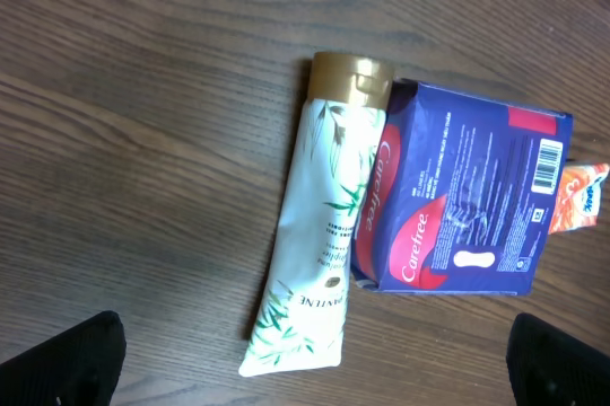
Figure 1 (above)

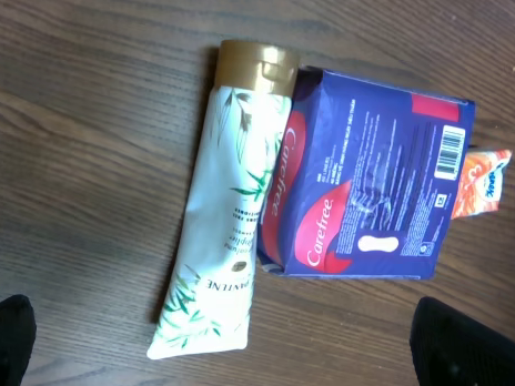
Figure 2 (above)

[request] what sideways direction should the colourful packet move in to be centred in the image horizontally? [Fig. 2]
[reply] left
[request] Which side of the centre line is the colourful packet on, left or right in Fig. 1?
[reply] right
